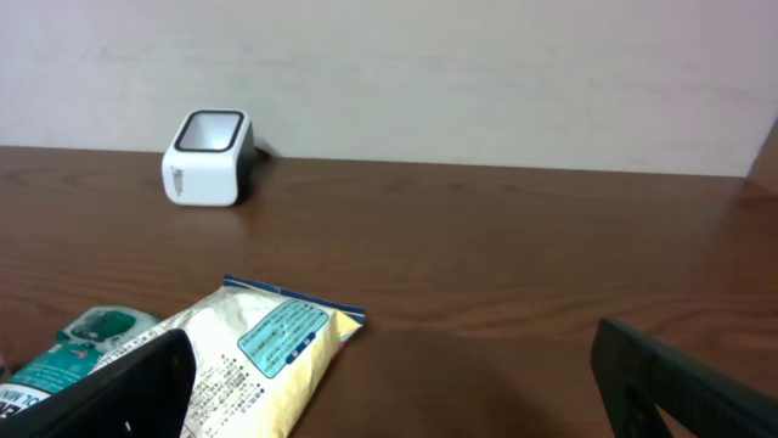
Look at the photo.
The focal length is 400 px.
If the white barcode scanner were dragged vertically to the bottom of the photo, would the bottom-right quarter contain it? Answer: No.
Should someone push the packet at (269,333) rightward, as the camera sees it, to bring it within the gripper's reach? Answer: Yes.
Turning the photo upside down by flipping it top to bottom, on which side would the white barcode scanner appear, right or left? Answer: Left.
